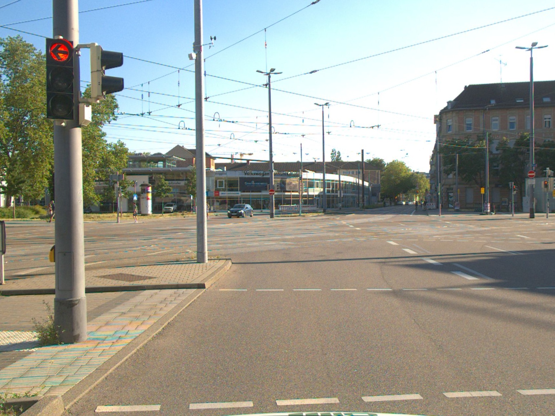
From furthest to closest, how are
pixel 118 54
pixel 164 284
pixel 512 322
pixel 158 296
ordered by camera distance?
pixel 164 284 → pixel 158 296 → pixel 512 322 → pixel 118 54

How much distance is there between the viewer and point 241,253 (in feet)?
57.3

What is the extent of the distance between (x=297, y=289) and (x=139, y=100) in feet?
45.0

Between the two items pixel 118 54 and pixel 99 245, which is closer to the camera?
pixel 118 54

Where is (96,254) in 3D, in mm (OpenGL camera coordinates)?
(-5663, -1388, -17858)

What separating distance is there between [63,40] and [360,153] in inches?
1735

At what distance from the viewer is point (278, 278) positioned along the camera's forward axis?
11.8 metres

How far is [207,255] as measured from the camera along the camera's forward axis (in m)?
16.8

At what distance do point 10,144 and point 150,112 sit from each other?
44.0m

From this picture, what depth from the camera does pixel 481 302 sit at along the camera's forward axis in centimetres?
921

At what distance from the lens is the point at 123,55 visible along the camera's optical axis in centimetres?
636

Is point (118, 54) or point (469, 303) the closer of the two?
point (118, 54)

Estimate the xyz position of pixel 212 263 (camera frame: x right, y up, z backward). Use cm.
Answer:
(-156, -128, -1350)

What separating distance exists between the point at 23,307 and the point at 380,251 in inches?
460

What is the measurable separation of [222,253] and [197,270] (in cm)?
520

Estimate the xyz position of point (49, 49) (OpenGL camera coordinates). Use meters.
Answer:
(-2.33, 1.54, -5.82)

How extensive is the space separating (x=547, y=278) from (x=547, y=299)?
10.3 ft

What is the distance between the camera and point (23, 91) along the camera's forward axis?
64516mm

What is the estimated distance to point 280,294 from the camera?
9.84 m

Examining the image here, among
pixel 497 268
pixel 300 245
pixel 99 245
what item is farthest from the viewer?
pixel 99 245

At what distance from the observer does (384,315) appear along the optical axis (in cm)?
791

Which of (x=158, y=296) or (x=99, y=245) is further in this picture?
(x=99, y=245)

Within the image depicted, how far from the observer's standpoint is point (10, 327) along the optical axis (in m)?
7.26
